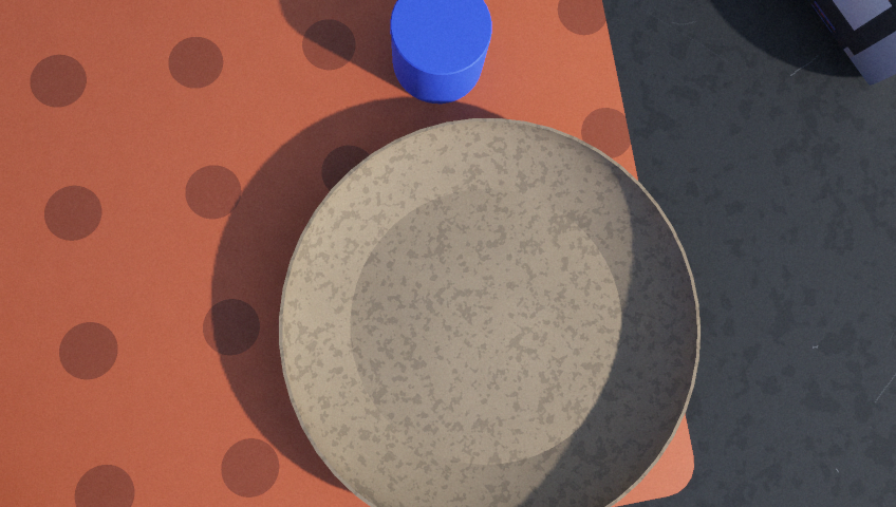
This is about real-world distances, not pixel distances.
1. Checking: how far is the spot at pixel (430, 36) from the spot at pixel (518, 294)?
0.112 m
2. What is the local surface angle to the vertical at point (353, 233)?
63°
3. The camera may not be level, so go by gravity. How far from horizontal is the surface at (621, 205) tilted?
36°
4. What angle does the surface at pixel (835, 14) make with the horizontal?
78°
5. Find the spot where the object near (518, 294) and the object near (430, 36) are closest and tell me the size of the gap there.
0.015 m
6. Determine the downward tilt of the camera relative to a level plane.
83°
